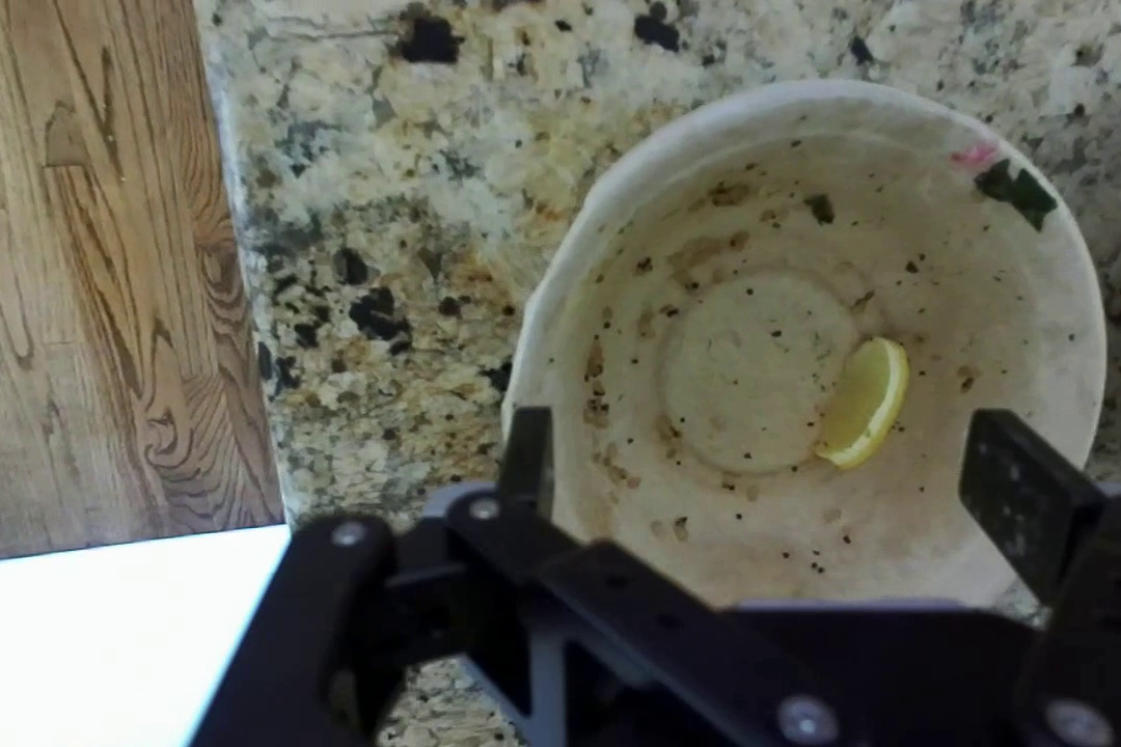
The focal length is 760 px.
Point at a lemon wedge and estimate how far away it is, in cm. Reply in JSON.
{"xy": [862, 408], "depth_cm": 29.8}
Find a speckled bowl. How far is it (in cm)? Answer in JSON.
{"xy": [825, 216], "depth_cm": 28.6}
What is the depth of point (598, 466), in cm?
28.0
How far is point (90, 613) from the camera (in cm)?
108.0
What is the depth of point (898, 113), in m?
0.231
